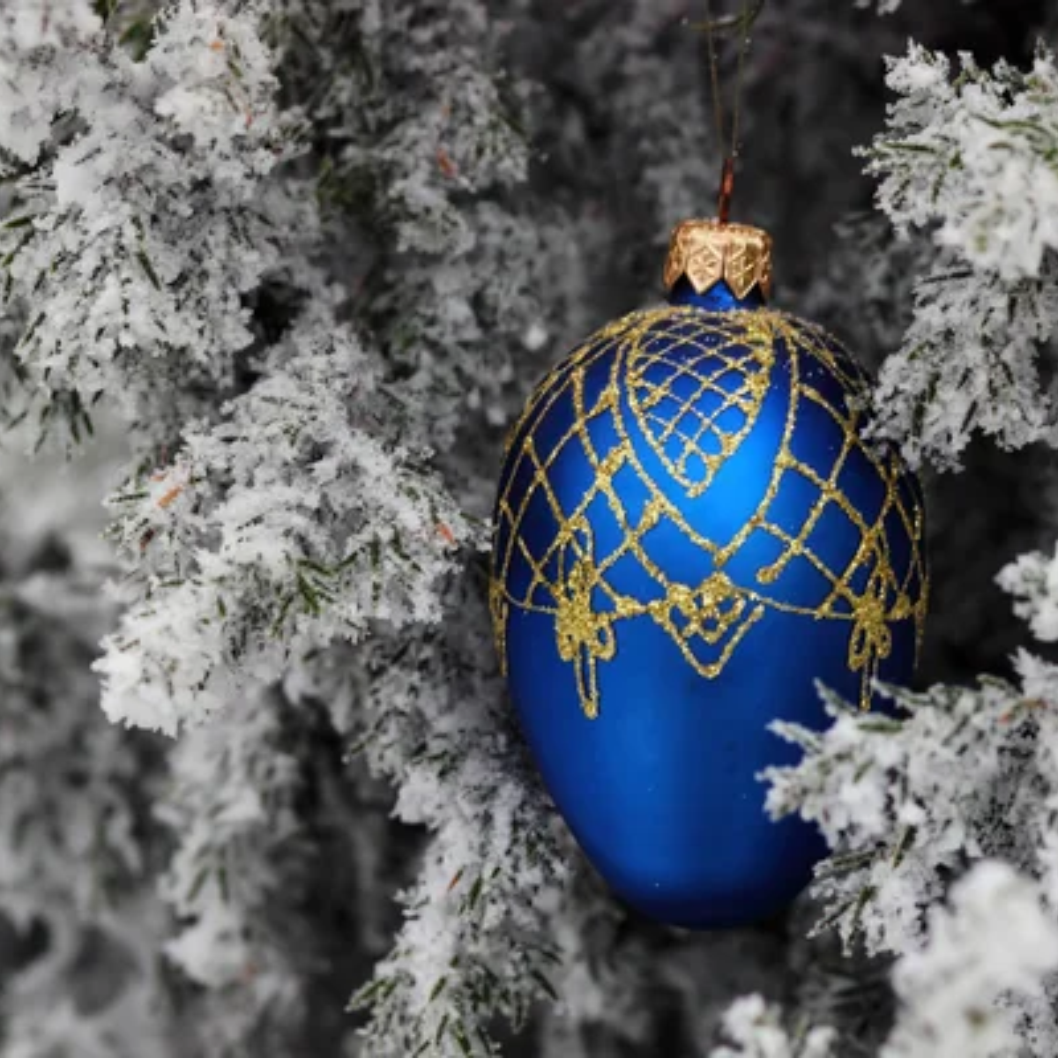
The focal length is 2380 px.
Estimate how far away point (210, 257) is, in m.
0.323
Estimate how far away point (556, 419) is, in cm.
31.9
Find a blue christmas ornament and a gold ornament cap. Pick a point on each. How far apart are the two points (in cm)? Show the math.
Blue christmas ornament: pixel (696, 577), depth: about 30.4 cm
Gold ornament cap: pixel (720, 257), depth: about 32.9 cm
Offset in the image plane: about 4.4 cm
Depth offset = 32.9 - 30.4 = 2.5 cm
Straight-line distance = sqrt(offset in the image plane^2 + depth offset^2) = sqrt(4.4^2 + 2.5^2) = 5.1 cm
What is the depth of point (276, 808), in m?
0.430
